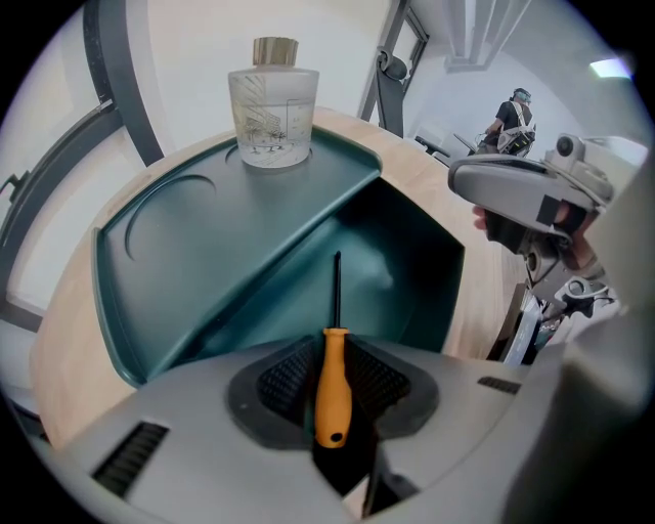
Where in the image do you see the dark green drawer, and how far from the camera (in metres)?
[409, 269], 0.168 metres

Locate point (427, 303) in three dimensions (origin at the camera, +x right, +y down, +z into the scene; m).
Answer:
(0.101, 0.042, 0.136)

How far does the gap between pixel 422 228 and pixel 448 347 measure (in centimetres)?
13.8

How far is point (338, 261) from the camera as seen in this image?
0.505ft

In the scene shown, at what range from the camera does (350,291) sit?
0.146 m

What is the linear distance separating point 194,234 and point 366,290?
0.485 ft

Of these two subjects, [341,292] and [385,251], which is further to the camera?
[385,251]

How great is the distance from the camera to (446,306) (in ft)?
0.343

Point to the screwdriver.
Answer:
[331, 385]

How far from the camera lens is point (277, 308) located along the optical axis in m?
0.127

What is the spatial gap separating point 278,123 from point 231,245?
9.0cm

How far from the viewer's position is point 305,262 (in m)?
0.149

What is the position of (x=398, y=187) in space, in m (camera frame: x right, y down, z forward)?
(0.130, -0.134, 0.250)

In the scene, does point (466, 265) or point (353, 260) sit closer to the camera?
point (353, 260)

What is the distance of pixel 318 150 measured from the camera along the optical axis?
13.4cm

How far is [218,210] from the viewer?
0.087m

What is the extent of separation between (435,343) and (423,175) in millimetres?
368

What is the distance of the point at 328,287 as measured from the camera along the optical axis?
14.3 centimetres

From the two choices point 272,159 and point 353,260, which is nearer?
point 272,159
